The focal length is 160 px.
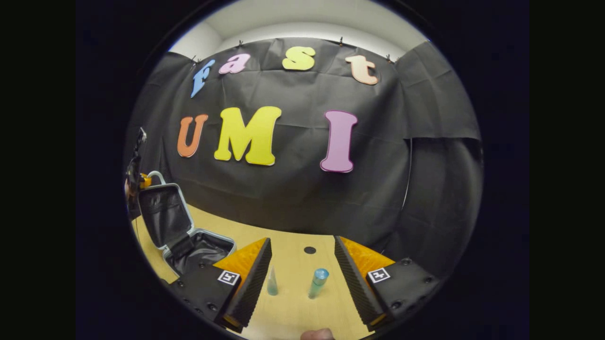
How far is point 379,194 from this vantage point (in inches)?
29.18

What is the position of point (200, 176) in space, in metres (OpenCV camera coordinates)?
(-0.594, -0.053, 0.795)

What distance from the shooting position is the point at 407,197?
0.736 meters

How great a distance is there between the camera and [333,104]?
26.44 inches

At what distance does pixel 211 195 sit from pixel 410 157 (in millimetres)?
1177

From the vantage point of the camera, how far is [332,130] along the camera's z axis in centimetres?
68.7

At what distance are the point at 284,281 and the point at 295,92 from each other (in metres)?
0.941

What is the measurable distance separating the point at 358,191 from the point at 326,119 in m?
0.432

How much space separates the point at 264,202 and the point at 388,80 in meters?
1.082

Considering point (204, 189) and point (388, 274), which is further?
point (204, 189)

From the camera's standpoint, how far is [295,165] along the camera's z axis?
0.726 meters

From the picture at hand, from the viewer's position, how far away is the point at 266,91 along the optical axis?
662mm

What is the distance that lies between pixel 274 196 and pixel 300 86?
26.21 inches

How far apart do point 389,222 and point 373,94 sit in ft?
2.710

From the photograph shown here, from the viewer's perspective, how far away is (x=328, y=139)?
0.692m

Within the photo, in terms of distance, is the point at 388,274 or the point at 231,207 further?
the point at 231,207

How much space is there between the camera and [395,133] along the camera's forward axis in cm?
68.5

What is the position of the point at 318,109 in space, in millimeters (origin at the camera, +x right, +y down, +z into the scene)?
(92, -417, 680)

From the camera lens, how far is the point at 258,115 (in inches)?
27.26

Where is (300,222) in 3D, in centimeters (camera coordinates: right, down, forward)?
(0.7, 22.5, 80.0)
